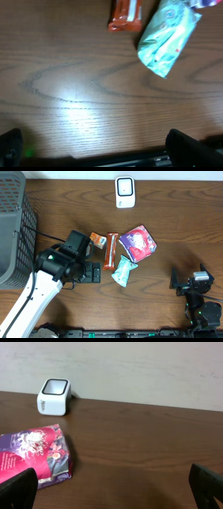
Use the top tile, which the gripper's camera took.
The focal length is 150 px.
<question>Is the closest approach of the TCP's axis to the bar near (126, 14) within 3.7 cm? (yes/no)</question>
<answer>no</answer>
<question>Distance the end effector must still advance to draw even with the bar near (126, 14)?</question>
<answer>0.173 m in the pointing direction.</answer>
